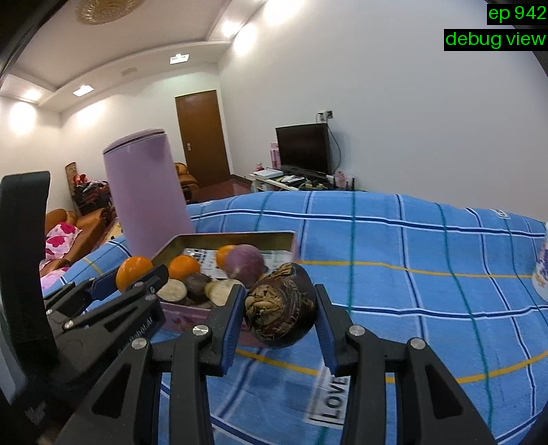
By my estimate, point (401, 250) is 26.6 cm from the camera.
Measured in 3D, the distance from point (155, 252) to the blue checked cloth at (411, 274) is 38.8 cm.
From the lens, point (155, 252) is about 31.0 cm away.
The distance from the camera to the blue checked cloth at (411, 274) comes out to 23.3 cm.
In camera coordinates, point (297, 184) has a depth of 180.9 cm.
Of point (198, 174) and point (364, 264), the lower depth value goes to point (364, 264).
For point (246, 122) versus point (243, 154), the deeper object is point (243, 154).
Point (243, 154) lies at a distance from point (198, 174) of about 117.7 cm.
